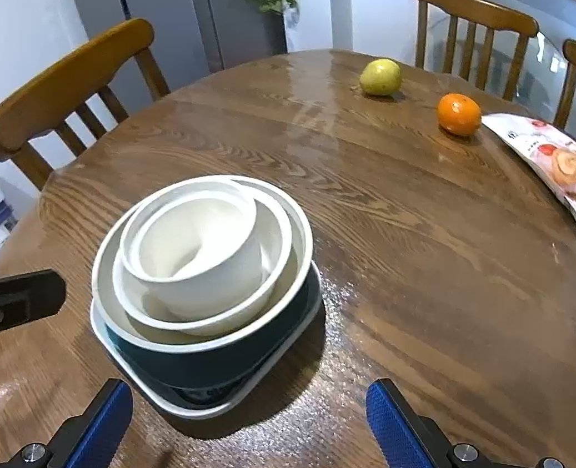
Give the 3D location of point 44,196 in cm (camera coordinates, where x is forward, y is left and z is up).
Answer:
(38.2, 32.7, 6.5)

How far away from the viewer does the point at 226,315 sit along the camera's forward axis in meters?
0.165

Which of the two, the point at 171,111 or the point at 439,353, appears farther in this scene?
the point at 171,111

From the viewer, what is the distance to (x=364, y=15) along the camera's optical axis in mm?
1251

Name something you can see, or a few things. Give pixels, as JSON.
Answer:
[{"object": "small bowl", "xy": [198, 255]}]

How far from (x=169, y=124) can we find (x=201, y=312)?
1.218ft

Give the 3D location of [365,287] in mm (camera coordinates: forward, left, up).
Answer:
(260, -61, -40)

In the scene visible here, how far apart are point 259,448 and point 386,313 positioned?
0.132m

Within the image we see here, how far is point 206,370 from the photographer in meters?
0.165

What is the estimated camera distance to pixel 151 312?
0.183 m

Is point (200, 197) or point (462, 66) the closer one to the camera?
point (200, 197)

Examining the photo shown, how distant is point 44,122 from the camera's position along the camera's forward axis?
0.428m

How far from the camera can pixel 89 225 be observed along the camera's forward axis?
33.1cm

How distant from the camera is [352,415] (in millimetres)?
194

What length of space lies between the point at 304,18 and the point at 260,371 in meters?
1.454

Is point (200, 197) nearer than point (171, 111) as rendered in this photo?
Yes

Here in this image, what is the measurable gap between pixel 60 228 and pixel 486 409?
449 mm

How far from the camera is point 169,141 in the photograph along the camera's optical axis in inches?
16.79
